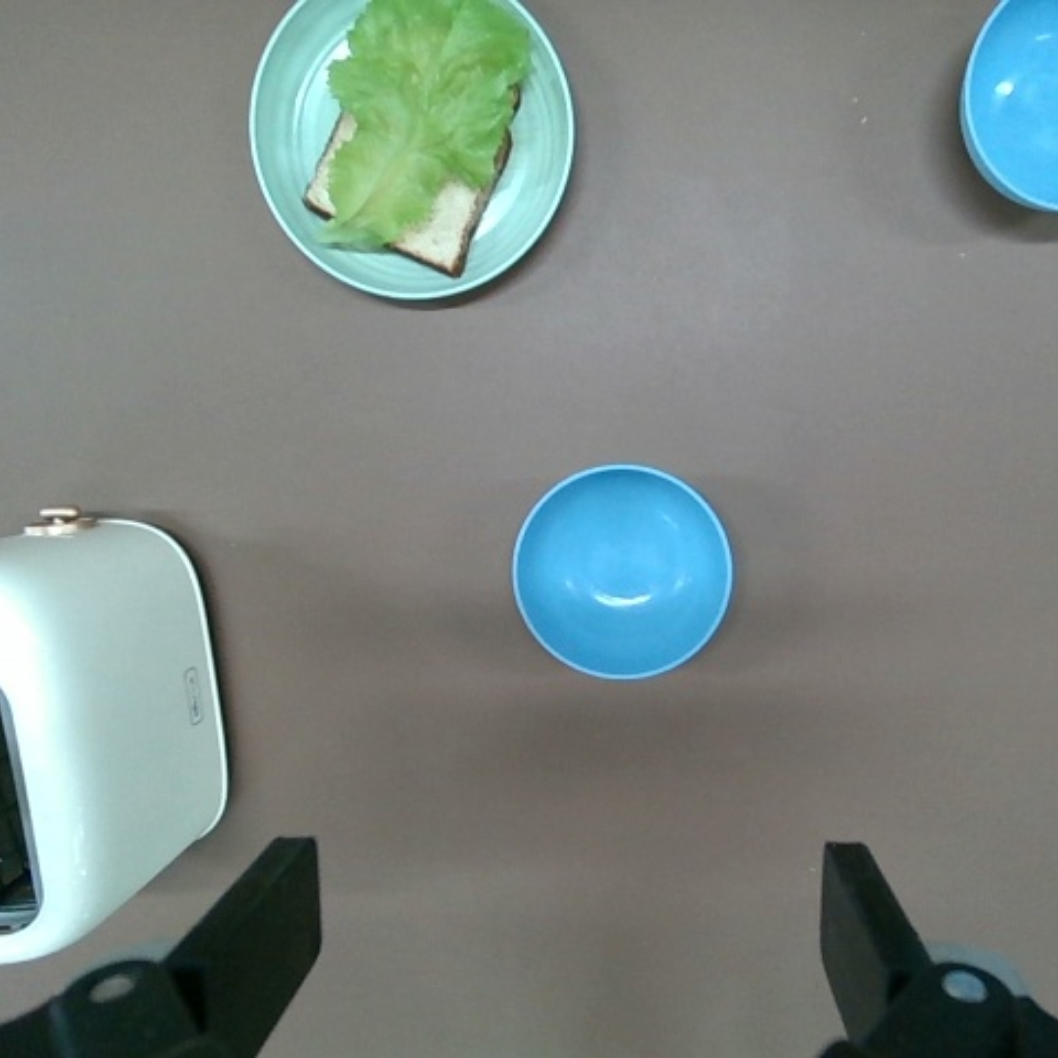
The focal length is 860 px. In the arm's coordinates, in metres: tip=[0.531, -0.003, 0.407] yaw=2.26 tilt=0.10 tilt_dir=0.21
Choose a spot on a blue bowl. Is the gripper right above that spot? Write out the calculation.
Blue bowl: pixel (624, 567)
Spot straight below the gripper: (639, 528)
Gap right in the picture: about -0.010 m
Gap up in the picture: about -0.027 m
Picture right, in the arm's axes = (cos(yaw), sin(yaw)) = (cos(2.26), sin(2.26)) = (-0.636, 0.772)
Picture up, in the arm's axes = (-sin(yaw), cos(yaw)) = (-0.772, -0.636)
Move = gap right * picture right + gap up * picture up = -0.010 * (-0.636, 0.772) + (-0.027) * (-0.772, -0.636) = (0.027, 0.009) m
Goal = tip + move = (0.531, -0.003) + (0.027, 0.009) = (0.558, 0.006) m
Length of the move = sqrt(0.027^2 + 0.009^2) = 0.028 m
Lined up (within 0.02 m)? 0.028 >= 0.02, so no
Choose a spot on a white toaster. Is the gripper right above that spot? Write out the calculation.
White toaster: pixel (65, 666)
Spot straight below the gripper: (639, 528)
Gap right in the picture: about -0.293 m
Gap up in the picture: about -0.045 m
Picture right, in the arm's axes = (cos(yaw), sin(yaw)) = (cos(2.26), sin(2.26)) = (-0.636, 0.772)
Picture up, in the arm's axes = (-sin(yaw), cos(yaw)) = (-0.772, -0.636)
Move = gap right * picture right + gap up * picture up = -0.293 * (-0.636, 0.772) + (-0.045) * (-0.772, -0.636) = (0.221, -0.198) m
Goal = tip + move = (0.531, -0.003) + (0.221, -0.198) = (0.752, -0.201) m
Length of the move = sqrt(0.221^2 + (-0.198)^2) = 0.297 m
Lined up (within 0.02 m)? 0.297 >= 0.02, so no
